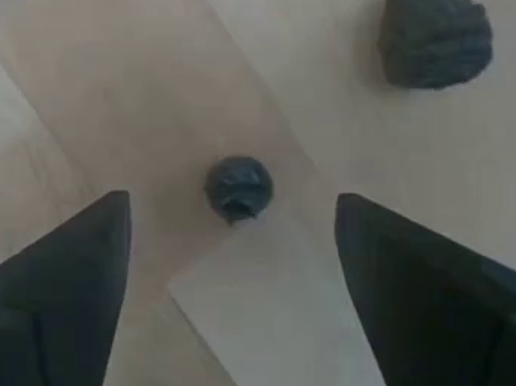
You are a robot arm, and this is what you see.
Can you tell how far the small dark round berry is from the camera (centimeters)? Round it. roughly 10 cm
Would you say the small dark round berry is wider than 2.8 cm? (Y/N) N
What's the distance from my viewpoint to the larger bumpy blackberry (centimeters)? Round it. roughly 10 cm
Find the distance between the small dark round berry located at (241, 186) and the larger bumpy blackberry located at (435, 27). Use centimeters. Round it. roughly 5 cm
